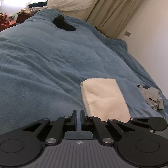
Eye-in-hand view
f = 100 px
Input: Which lies at the greater depth: the bed at 41,62 or pixel 155,65? Answer in a sentence.
Output: Pixel 155,65, it's more distant.
Input: What distance separates pixel 63,112 from the camera? A rough figure will do. Tell me briefly.
Output: 7 inches, roughly.
Input: Range to pixel 57,54? A rough figure will do. Tell me briefly.
Output: Roughly 16 inches from the viewpoint.
Input: i need the depth for pixel 54,112
A rough figure will do. Tell me briefly.
Output: Approximately 7 inches.
Input: Is pixel 55,108 or is pixel 137,66 the farther one from the camera? Tell me briefly.
Output: Pixel 137,66.
Input: What is the true 3D distance from the bed at 41,62 to pixel 137,66? A rough figure will do. Answer in a sentence.
Output: They're about 46 inches apart.
Input: What distance is there between pixel 25,81 and pixel 54,112? A rough figure will do. Tell me briefly.
Output: Best guess: 3 inches.
